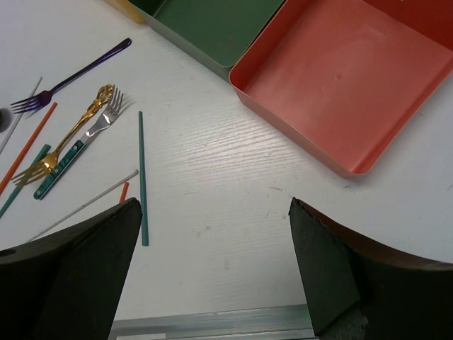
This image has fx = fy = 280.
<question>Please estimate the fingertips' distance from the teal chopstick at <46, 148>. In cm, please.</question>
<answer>39.0 centimeters</answer>
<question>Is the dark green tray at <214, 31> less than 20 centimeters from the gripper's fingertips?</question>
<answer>no</answer>
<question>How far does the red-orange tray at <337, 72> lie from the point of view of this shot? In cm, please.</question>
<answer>34.3 centimeters</answer>
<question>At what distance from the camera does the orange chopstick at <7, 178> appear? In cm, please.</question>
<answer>43.7 centimeters</answer>
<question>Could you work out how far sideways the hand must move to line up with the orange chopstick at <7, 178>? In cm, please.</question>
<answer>34.5 centimeters left</answer>
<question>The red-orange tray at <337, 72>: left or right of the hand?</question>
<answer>right</answer>
